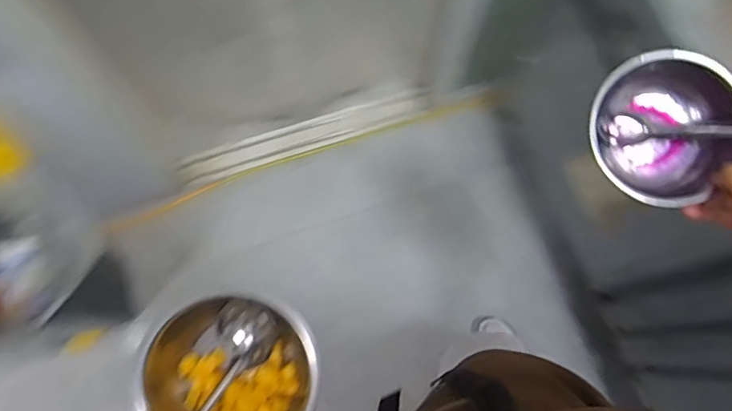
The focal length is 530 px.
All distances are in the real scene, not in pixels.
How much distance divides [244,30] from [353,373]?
863 mm

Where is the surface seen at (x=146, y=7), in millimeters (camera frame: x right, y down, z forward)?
(-474, -428, 1138)

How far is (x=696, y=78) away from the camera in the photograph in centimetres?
55.6

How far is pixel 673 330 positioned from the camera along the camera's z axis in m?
1.048

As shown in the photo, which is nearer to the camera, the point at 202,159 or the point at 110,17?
the point at 110,17

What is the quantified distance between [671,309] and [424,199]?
0.626 metres

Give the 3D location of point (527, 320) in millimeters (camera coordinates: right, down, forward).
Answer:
(426, 302, 1392)

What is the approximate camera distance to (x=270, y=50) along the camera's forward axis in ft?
3.932

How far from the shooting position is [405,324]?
133.0 centimetres

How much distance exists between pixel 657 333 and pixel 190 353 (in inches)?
38.51

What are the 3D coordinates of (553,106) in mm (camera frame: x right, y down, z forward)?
(387, -205, 1085)

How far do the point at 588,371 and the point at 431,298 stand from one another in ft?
1.441

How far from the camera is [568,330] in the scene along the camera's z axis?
137.7 cm

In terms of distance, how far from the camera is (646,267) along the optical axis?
1.022 m

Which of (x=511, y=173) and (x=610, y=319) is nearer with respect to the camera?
(x=610, y=319)

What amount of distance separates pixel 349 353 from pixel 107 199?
677 millimetres

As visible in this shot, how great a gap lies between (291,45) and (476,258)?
2.366ft

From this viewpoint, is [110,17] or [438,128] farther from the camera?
[438,128]

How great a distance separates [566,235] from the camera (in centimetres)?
123.2

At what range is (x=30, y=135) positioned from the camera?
93.5cm

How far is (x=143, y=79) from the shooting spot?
1230mm
